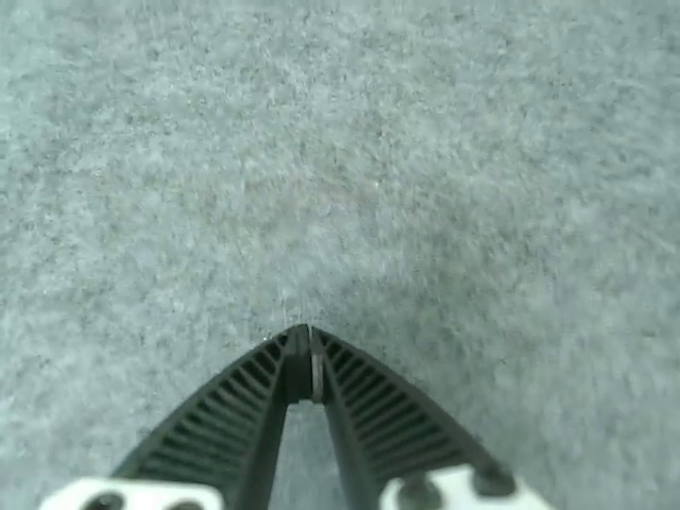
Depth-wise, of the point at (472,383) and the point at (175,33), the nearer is the point at (472,383).
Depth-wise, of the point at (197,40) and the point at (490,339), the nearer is the point at (490,339).
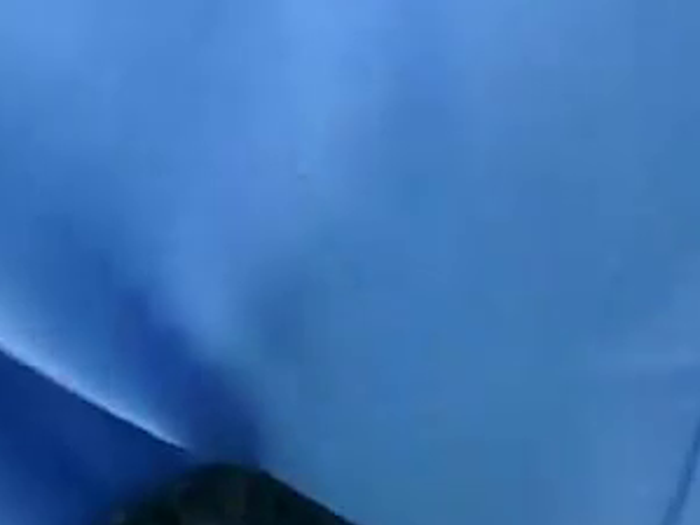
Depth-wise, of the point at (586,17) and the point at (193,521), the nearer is the point at (586,17).
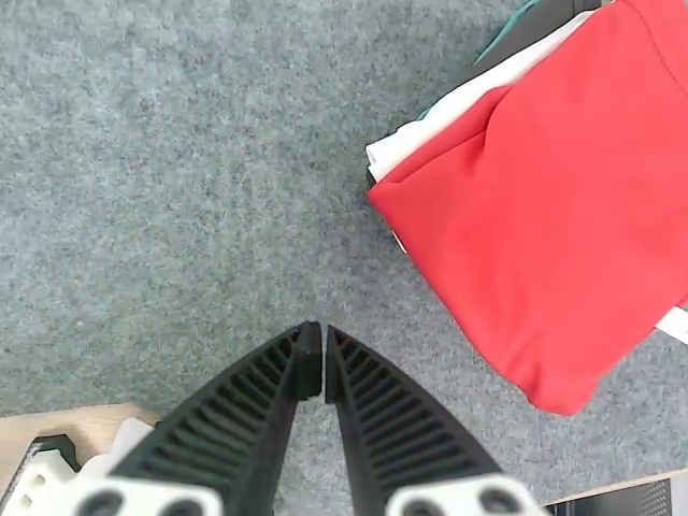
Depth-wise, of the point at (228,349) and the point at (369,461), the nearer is the point at (369,461).
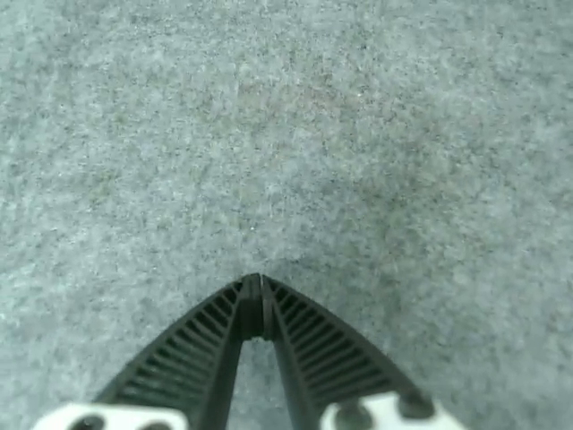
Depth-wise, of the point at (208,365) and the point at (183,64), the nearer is the point at (208,365).
